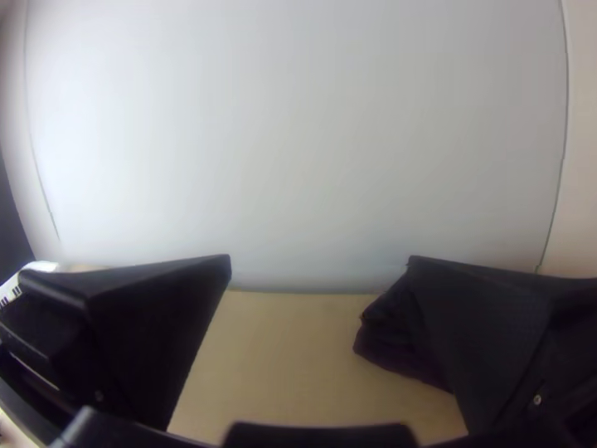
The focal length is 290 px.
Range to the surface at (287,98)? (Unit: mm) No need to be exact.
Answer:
The camera is separated from the surface at (287,98) by 552 mm.
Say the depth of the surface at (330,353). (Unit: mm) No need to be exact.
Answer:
The picture puts the surface at (330,353) at a depth of 463 mm.
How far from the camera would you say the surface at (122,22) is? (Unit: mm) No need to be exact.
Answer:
The scene depth at the surface at (122,22) is 515 mm.
